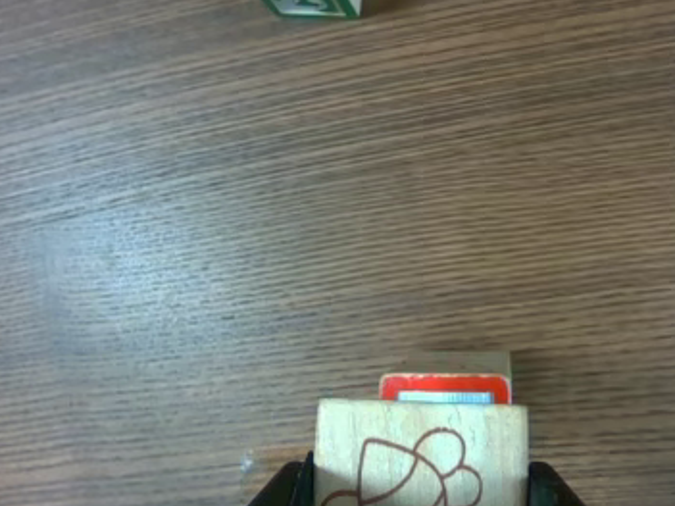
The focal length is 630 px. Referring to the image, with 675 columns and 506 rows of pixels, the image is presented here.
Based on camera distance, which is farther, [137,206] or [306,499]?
[137,206]

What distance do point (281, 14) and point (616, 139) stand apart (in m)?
0.121

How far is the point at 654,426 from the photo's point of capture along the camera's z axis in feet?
0.596

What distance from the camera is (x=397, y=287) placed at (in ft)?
0.677

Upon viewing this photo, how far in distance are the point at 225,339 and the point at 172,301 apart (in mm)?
24

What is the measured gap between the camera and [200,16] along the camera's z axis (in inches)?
9.17

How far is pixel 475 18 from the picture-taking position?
0.675 ft

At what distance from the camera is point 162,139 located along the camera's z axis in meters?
0.233

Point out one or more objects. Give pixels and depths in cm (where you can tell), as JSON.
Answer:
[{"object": "red-faced cube", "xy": [445, 387]}, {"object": "tabletop", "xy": [43, 266], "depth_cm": 24.3}, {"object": "tower", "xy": [422, 483], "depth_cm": 8.8}]

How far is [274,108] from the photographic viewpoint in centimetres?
22.3

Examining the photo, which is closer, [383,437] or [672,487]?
[383,437]

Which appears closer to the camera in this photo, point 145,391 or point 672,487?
point 672,487

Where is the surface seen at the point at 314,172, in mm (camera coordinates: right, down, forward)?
(-7, -28, 217)

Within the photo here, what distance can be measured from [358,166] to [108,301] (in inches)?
4.02

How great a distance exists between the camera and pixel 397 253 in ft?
0.680

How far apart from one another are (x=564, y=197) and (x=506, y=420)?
125mm

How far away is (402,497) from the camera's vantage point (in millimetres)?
88

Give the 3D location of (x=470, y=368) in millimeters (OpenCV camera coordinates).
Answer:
(42, 36, 192)
